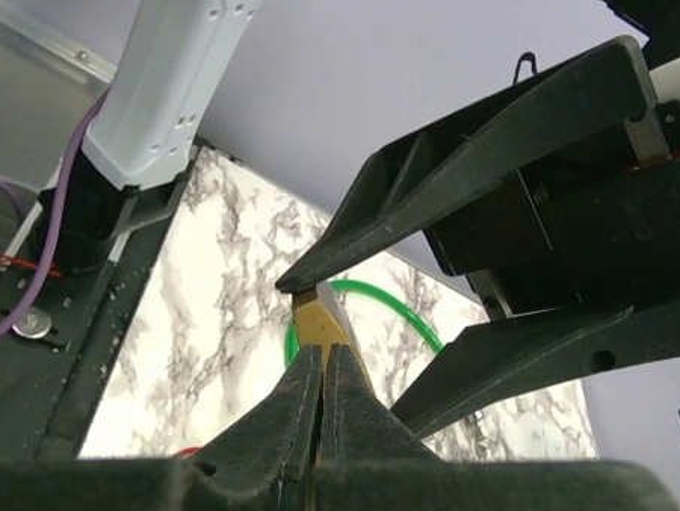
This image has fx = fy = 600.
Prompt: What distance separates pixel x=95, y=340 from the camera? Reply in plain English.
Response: The z-distance from the camera to pixel x=95, y=340 is 52.7 centimetres.

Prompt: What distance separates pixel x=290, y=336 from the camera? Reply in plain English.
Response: The z-distance from the camera to pixel x=290, y=336 is 65.2 centimetres.

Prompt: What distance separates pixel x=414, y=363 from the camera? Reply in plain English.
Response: The z-distance from the camera to pixel x=414, y=363 is 75.1 centimetres.

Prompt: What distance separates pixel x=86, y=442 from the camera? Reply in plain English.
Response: The z-distance from the camera to pixel x=86, y=442 is 46.7 centimetres.

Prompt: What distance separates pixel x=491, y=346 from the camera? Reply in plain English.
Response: The z-distance from the camera to pixel x=491, y=346 is 20.9 centimetres.

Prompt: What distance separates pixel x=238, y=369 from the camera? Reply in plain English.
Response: The z-distance from the camera to pixel x=238, y=369 is 59.0 centimetres.

